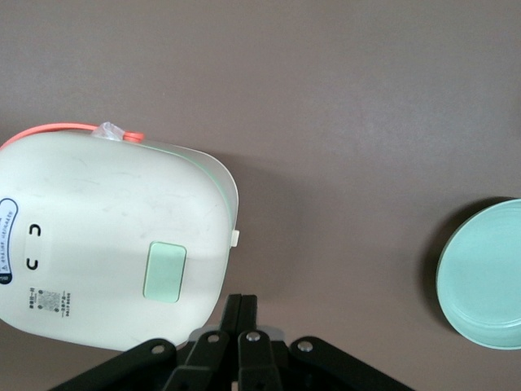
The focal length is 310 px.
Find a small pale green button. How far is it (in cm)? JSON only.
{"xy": [165, 265], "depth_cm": 21.7}
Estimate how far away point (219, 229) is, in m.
0.23
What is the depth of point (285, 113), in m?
0.38
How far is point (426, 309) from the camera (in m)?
0.42
